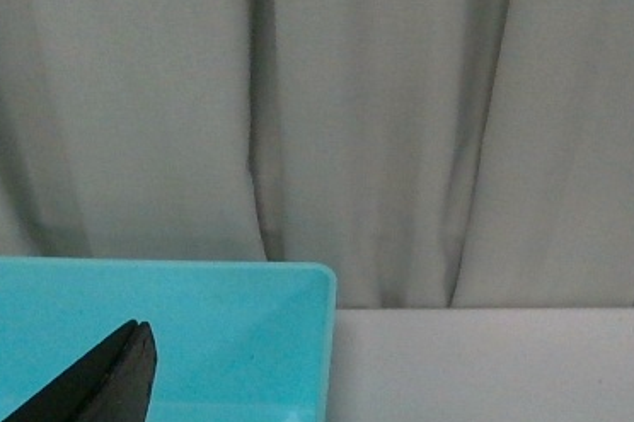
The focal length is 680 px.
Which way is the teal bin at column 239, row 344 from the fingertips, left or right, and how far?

left: 7 centimetres

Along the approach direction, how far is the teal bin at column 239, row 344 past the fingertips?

around 21 centimetres

